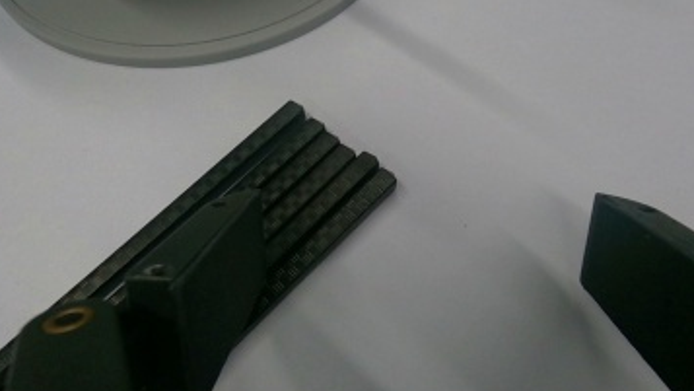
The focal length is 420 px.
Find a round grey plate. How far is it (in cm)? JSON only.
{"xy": [127, 10], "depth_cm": 14.6}
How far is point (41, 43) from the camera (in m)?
0.144
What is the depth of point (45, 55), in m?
0.142
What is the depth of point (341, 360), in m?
0.101
